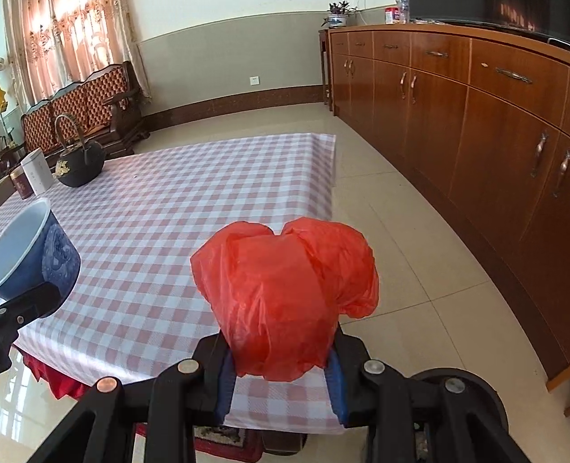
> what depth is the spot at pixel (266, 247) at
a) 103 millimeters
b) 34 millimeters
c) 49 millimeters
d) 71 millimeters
a)
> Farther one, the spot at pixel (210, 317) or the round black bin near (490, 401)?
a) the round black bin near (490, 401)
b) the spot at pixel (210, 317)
a)
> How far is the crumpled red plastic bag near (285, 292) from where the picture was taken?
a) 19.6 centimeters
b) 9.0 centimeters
b)
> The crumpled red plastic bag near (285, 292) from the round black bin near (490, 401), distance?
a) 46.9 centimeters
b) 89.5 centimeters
a)
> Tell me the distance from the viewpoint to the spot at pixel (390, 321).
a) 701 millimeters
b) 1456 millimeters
a)
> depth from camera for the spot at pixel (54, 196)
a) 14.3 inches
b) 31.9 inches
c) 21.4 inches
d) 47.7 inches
c)
